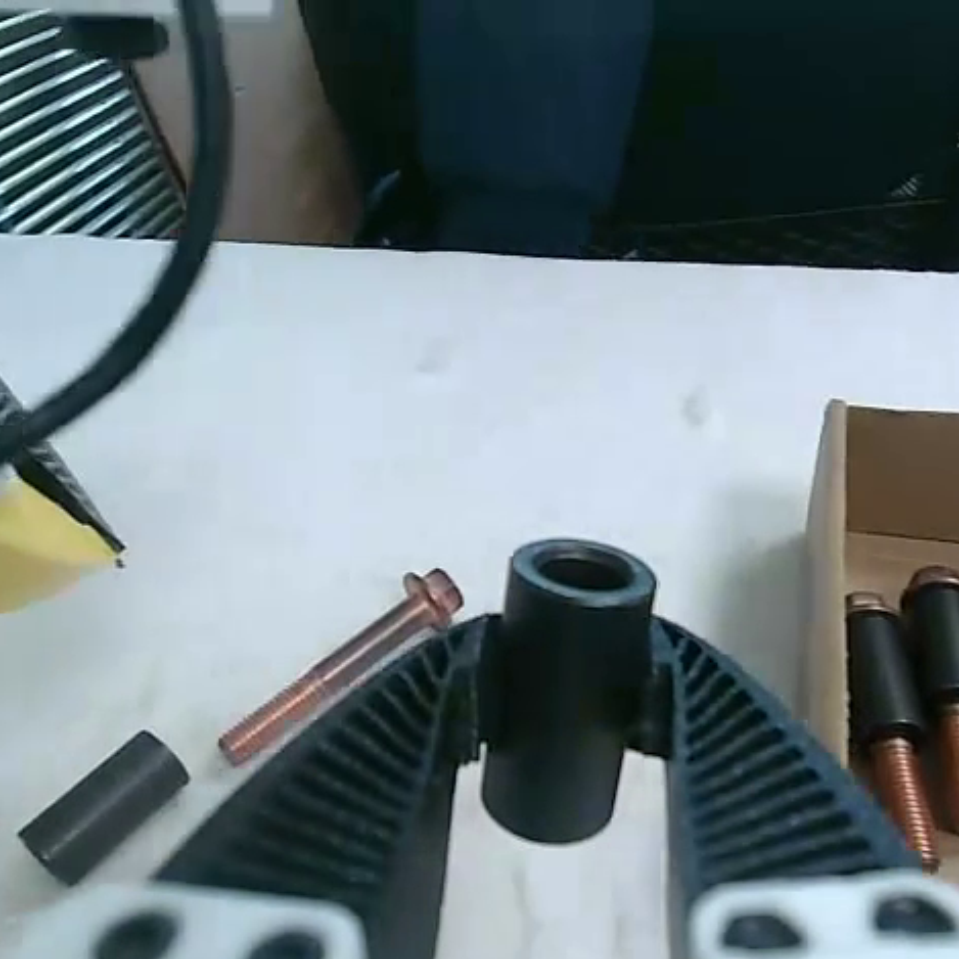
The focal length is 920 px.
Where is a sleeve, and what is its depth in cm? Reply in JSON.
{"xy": [575, 698], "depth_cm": 12.5}
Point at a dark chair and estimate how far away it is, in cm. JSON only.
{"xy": [540, 123], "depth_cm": 52.3}
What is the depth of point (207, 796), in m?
0.243
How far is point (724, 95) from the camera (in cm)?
63.6
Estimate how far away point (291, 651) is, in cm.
28.0
